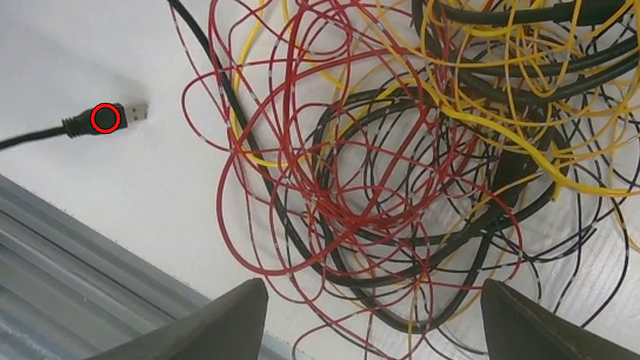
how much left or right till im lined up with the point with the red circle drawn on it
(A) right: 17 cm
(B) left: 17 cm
(B) left: 17 cm
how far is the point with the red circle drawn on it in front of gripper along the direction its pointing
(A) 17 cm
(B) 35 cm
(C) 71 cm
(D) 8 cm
(A) 17 cm
